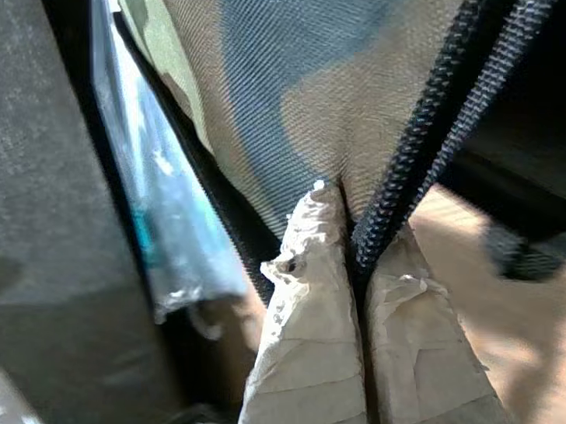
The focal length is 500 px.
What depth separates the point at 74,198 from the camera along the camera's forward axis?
668 mm

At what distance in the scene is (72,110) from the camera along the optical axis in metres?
0.643

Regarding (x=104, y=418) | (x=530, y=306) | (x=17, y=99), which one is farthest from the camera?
(x=104, y=418)

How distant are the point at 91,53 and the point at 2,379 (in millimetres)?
438

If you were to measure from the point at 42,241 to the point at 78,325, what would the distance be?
136 mm

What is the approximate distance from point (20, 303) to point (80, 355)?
0.396ft

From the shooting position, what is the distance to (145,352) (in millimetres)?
790

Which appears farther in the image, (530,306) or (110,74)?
(110,74)

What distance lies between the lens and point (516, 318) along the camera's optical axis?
363 mm

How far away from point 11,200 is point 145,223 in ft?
0.545

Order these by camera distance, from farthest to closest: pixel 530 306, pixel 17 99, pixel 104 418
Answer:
pixel 104 418, pixel 17 99, pixel 530 306

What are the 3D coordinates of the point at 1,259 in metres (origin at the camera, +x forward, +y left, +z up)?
(0.627, 0.346, -0.060)

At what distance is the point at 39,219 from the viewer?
0.645 meters

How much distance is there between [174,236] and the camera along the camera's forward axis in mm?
699

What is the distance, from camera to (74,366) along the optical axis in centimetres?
71.8

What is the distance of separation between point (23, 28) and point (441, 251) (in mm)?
523

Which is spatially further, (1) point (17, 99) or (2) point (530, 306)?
(1) point (17, 99)

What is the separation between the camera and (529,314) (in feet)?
1.153

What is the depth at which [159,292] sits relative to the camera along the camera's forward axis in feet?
2.479

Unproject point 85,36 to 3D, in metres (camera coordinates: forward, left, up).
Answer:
(0.639, 0.244, 0.216)

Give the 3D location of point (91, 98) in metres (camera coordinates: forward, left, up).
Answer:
(0.659, 0.245, 0.145)

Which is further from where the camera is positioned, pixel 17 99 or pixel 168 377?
pixel 168 377

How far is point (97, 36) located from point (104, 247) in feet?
0.907
